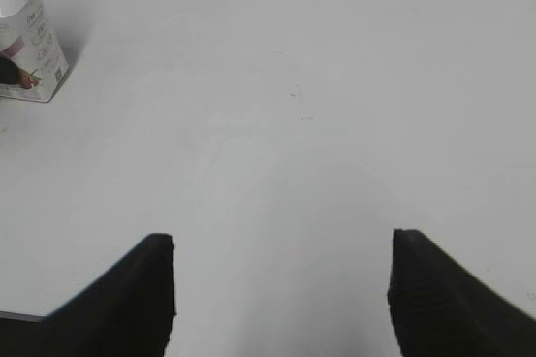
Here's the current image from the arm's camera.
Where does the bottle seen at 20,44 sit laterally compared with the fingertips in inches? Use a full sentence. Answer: The lateral move that lines the hand up with the bottle seen at 20,44 is 8.3 in left.
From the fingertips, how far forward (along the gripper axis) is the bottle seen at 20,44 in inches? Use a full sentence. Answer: The bottle seen at 20,44 lies ahead of the gripper tips, along the gripper axis, by 12.0 in.
